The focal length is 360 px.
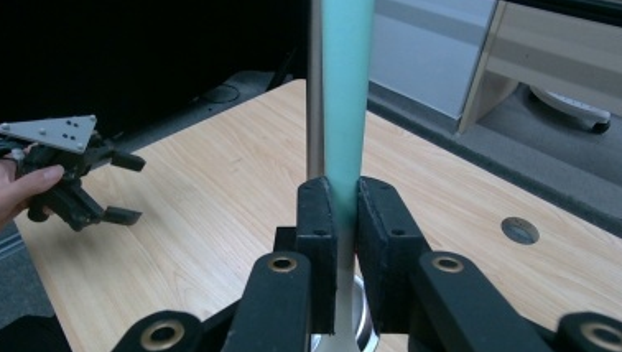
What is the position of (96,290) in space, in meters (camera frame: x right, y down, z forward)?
(-0.262, 0.140, 0.431)

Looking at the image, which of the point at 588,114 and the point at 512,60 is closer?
the point at 512,60

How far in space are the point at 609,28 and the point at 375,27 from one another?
92.0 centimetres

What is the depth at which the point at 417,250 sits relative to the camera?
7.5cm

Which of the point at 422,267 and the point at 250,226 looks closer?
the point at 422,267

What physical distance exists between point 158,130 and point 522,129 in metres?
1.740

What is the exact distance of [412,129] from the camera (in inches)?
68.98

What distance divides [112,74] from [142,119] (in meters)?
0.234

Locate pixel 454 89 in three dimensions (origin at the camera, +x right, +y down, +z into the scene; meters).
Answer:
(0.650, -0.389, 1.615)

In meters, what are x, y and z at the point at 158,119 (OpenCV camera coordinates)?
(-0.685, -0.256, 1.616)

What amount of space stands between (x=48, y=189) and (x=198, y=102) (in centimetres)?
150.9

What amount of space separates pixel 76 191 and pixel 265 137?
0.332 m

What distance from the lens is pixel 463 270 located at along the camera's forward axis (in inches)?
2.62

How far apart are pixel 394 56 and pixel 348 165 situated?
5.967 feet

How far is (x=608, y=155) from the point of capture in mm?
1583

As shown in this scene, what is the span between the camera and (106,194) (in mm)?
554

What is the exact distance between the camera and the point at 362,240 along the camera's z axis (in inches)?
3.72

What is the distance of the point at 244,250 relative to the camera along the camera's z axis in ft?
1.557

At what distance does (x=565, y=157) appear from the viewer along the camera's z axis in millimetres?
1579

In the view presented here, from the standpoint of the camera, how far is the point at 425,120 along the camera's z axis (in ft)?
5.888

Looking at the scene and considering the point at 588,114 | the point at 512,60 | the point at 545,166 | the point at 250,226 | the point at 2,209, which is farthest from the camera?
the point at 588,114

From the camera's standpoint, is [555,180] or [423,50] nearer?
[555,180]

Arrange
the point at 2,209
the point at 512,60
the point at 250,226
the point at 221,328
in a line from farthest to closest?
the point at 512,60 → the point at 250,226 → the point at 2,209 → the point at 221,328
